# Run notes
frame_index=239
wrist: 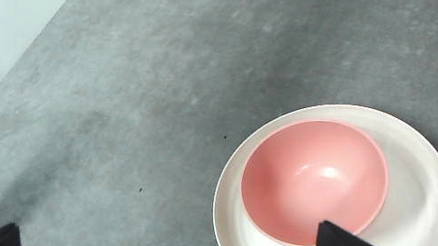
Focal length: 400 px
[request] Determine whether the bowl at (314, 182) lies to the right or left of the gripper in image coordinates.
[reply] Right.
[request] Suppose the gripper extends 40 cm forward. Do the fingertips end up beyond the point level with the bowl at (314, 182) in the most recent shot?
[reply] Yep.
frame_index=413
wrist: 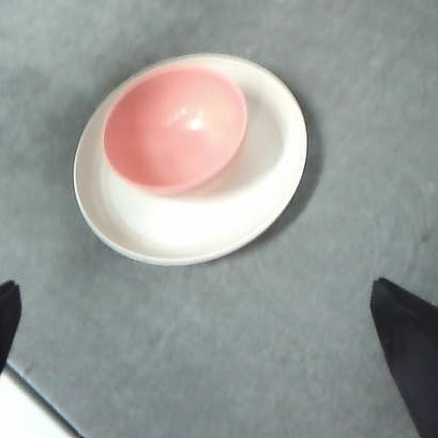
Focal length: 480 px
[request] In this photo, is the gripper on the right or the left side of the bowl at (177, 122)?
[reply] Right.
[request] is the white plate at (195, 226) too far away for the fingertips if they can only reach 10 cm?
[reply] Yep.
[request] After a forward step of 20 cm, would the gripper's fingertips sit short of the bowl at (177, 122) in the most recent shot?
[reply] Yep.
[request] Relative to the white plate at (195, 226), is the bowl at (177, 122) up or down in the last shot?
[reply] Up.
